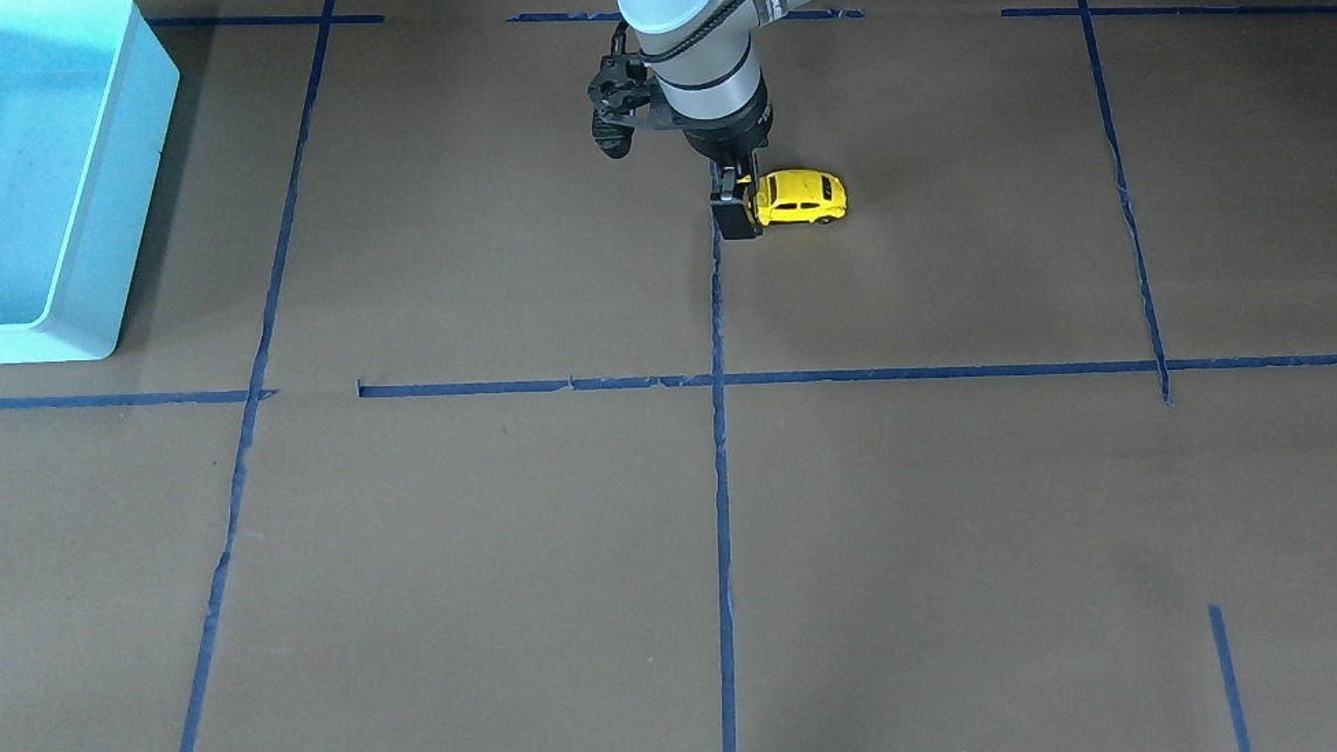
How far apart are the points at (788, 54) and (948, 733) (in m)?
0.641
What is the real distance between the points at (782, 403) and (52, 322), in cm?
58.3
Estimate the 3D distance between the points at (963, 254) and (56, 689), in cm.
81.1
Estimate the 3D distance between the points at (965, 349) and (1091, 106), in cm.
30.8
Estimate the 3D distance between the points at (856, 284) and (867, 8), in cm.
32.0
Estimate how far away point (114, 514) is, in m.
0.766
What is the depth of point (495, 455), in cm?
80.1
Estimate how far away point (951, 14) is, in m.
1.007
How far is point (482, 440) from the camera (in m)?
0.806
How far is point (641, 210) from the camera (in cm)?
89.6
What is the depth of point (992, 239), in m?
0.904
